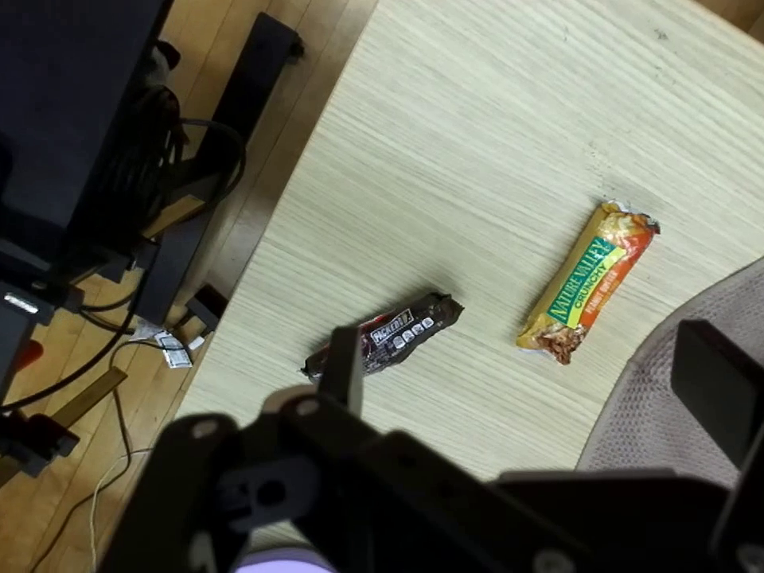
Please give distance of the dark-wrapped bar at (404, 331) from the Nature Valley Crunchy bar at (587, 282). I need it in mm.
about 134 mm
At what distance from the camera does the Nature Valley Crunchy bar at (587, 282) appear, in mm?
about 409 mm
Okay, and how long is the Nature Valley Crunchy bar at (587, 282), in mm?
about 120 mm
How wide should I open the fingers to get around the Nature Valley Crunchy bar at (587, 282), in mm?
about 41 mm
